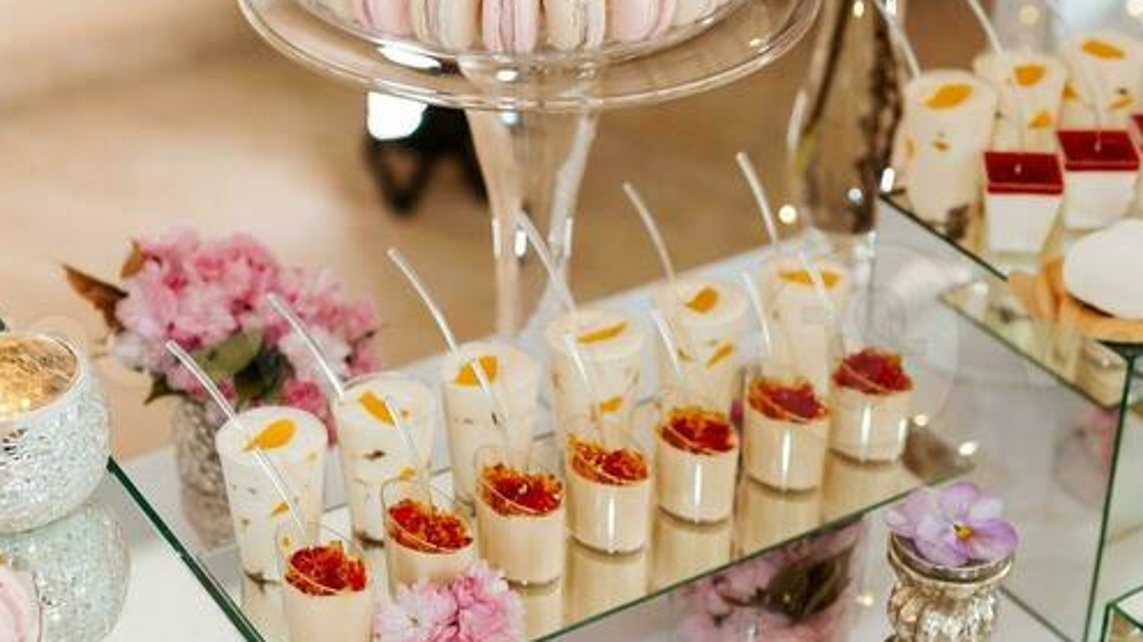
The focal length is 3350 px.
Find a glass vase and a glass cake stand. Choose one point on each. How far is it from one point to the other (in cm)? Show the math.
Glass vase: pixel (848, 72), depth: about 192.5 cm
Glass cake stand: pixel (541, 95), depth: about 152.0 cm
Gap in the image plane: about 16.9 cm
Depth gap = 192.5 - 152.0 = 40.5 cm
Distance = sqrt(gap in the image plane^2 + depth gap^2) = sqrt(16.9^2 + 40.5^2) = 43.9 cm
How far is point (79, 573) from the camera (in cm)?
146.6
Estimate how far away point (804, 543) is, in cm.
164.2
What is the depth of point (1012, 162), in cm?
174.7
